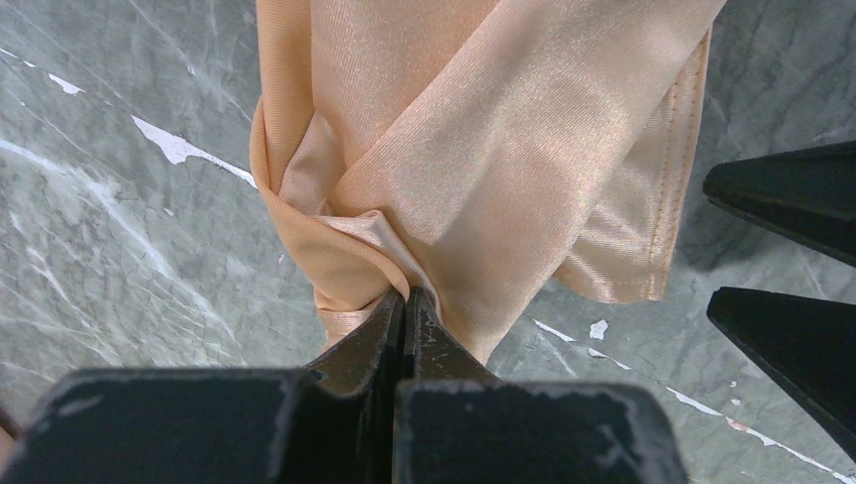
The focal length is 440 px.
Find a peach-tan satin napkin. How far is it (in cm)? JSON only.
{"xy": [476, 125], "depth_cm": 11.5}
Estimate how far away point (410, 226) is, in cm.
13.1
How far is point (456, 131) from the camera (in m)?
0.12
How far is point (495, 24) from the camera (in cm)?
10.5
